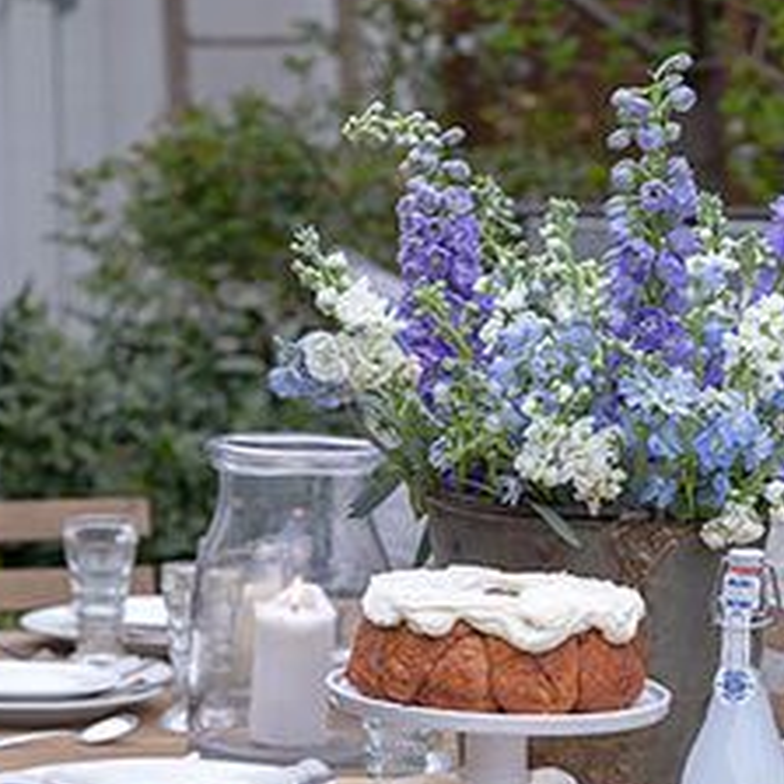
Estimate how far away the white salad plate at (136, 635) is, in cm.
514.5
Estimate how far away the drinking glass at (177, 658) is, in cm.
460.2
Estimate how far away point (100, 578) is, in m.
4.88
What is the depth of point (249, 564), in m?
4.26
